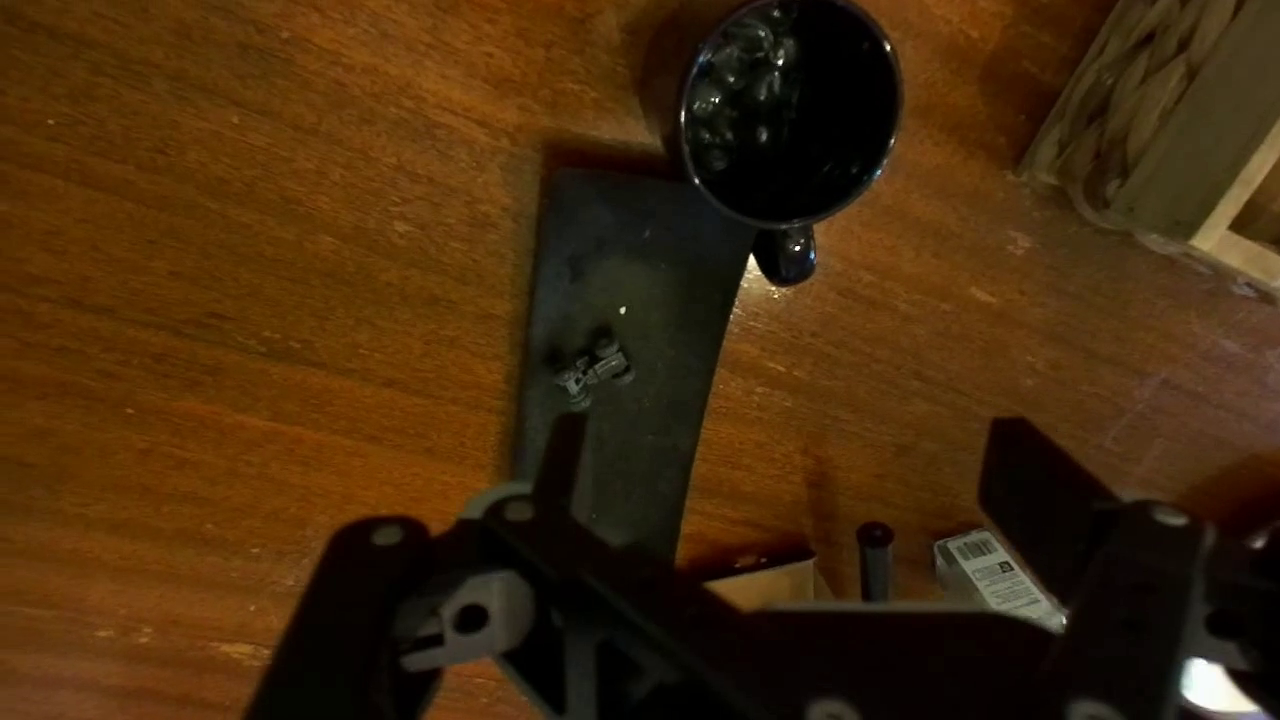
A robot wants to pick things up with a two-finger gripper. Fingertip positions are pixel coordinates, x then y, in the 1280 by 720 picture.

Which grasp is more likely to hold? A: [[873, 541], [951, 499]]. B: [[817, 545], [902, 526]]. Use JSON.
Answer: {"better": "B", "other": "finger_hits_object"}

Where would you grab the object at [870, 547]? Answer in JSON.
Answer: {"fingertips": [[809, 516], [909, 562]]}

